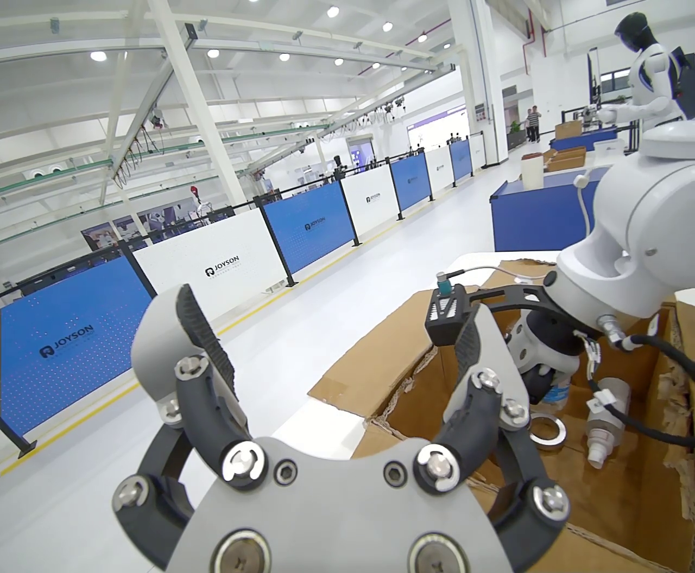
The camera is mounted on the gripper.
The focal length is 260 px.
is the spot at 547,199 more distant from the lens than the spot at 342,202
(yes/no)
no

What's the distance to the spot at 86,491 from the camera position in metres? Digits only.
1.31

Would the spot at 146,287 be farther from the viewpoint than the spot at 450,173? (yes/no)
no

Is the spot at 99,301 in front of the spot at 292,368, as seen from the camera? (yes/no)
no

